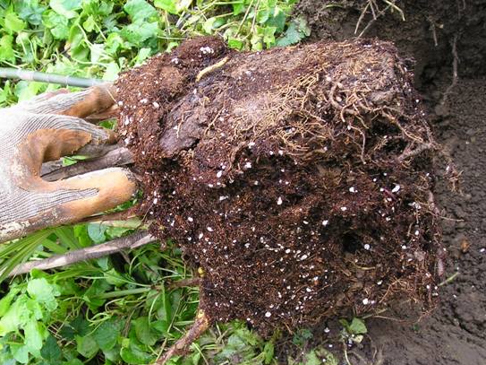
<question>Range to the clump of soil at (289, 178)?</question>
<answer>Looks like 57.3 cm.</answer>
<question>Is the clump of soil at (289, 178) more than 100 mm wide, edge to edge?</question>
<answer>yes</answer>
